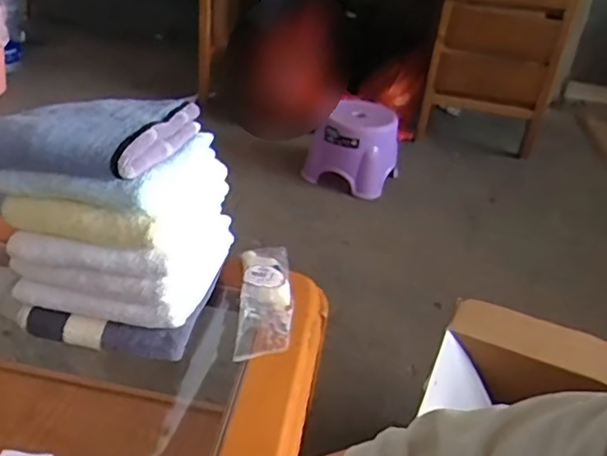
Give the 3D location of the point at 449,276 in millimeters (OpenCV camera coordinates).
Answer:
(417, 140, 1763)

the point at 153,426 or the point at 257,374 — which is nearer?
the point at 257,374

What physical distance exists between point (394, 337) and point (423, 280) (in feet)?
1.592

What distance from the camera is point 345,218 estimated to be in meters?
1.617

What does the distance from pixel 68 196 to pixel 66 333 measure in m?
0.149

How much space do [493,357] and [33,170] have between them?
0.707 metres

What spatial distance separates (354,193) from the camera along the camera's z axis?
174.3 cm

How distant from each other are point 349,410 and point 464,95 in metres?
1.268

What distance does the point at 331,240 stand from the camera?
161.1 cm

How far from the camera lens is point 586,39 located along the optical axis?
93.82 inches

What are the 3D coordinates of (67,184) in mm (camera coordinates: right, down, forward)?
(-215, -39, 564)

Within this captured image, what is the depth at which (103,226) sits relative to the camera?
22.44 inches

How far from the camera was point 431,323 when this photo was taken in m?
1.306

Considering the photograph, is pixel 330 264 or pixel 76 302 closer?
pixel 76 302

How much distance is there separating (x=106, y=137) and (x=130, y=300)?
16.0 centimetres

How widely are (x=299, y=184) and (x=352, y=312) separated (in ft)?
1.868

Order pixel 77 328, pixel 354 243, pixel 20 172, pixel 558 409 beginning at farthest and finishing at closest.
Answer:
1. pixel 354 243
2. pixel 77 328
3. pixel 20 172
4. pixel 558 409

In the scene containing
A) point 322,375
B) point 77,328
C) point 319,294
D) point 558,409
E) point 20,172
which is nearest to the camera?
point 558,409

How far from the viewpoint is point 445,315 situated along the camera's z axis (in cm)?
131.2

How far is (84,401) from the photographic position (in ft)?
3.112

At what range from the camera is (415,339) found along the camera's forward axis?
1266mm

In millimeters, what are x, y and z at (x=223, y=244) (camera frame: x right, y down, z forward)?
(-98, 20, 751)
